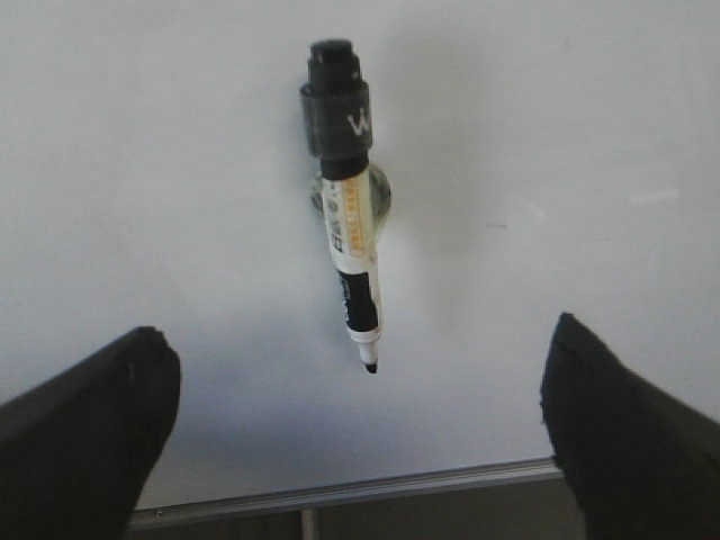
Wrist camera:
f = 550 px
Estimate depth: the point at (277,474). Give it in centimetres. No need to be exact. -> 32 cm
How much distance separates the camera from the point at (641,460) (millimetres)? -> 78 mm
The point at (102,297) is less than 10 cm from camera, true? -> no
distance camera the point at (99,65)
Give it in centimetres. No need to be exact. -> 19 cm
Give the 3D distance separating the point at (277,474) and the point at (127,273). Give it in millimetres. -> 150 mm
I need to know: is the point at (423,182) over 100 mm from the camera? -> yes
